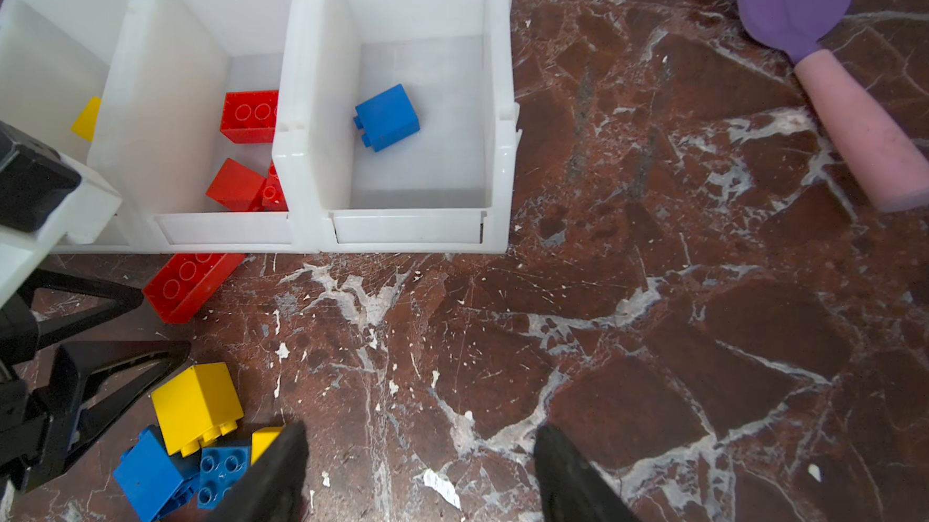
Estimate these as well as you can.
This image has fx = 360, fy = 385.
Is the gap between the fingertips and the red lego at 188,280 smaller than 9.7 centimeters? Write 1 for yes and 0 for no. 0
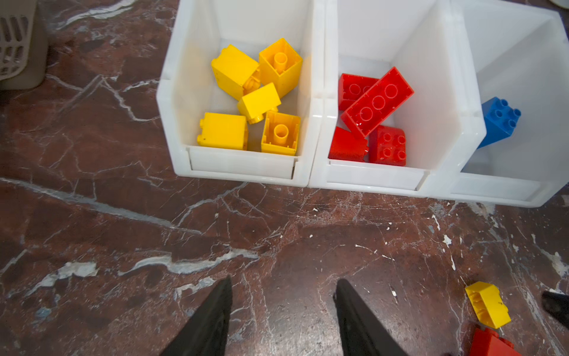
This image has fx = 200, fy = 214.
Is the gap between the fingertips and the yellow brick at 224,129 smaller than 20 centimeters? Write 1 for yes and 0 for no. 1
